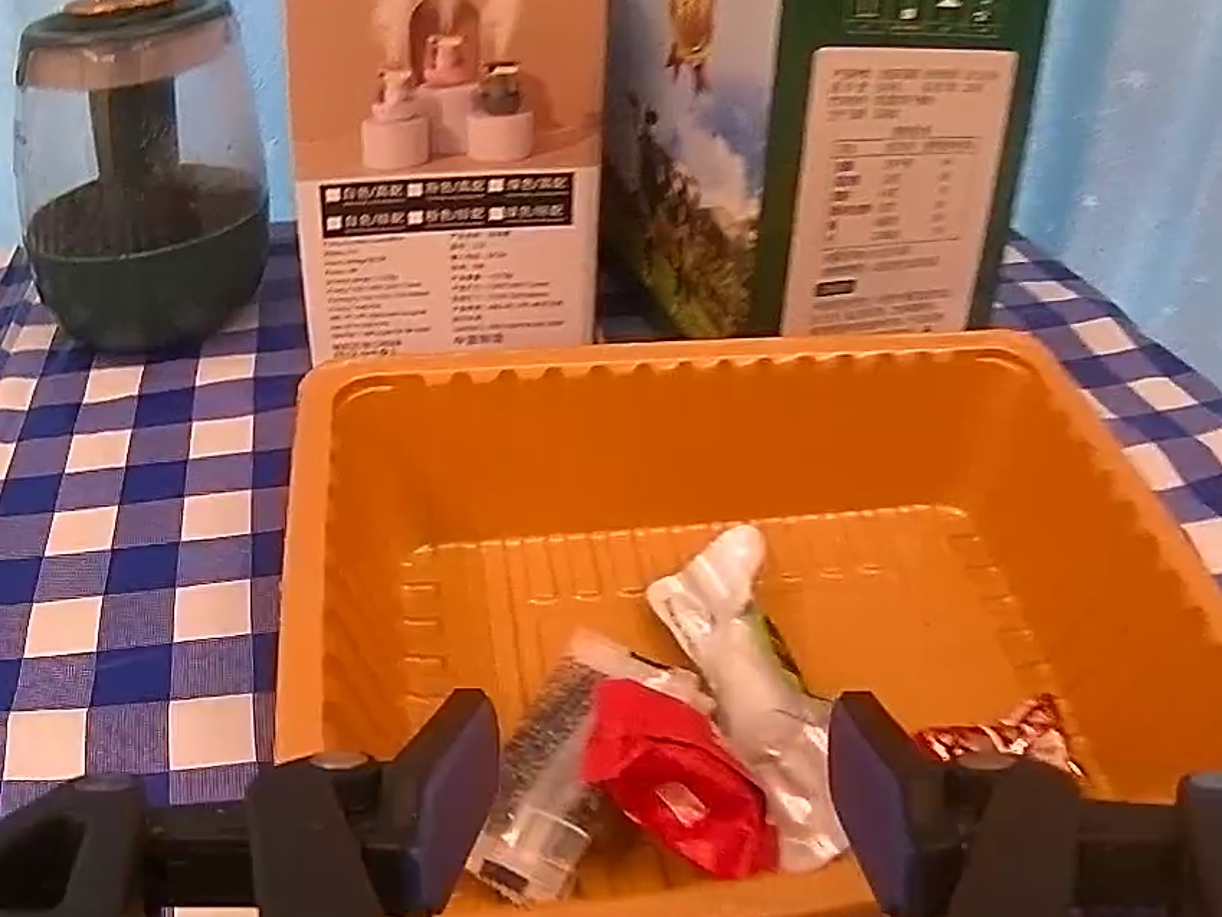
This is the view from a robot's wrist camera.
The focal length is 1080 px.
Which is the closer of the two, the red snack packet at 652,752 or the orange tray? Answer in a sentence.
Between the red snack packet at 652,752 and the orange tray, the one that comes first in depth is the red snack packet.
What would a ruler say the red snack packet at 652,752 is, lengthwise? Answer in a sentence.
The estimated length of the red snack packet at 652,752 is 6.3 centimeters.
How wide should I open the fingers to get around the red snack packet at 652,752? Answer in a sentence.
A gripper closing on the red snack packet at 652,752 needs an opening of about 3.1 centimeters.
